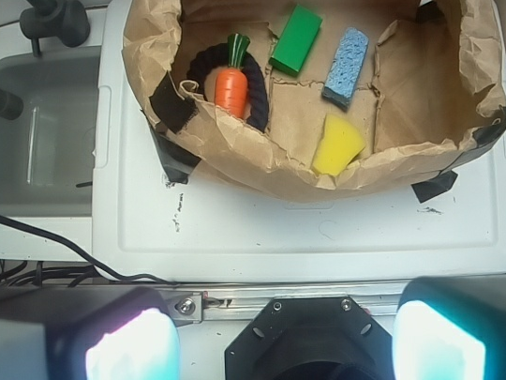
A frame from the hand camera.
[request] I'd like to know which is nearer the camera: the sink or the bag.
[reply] the bag
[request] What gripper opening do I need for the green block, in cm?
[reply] 3 cm
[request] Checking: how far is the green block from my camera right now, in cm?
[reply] 28 cm
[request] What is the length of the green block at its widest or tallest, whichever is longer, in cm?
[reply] 6 cm
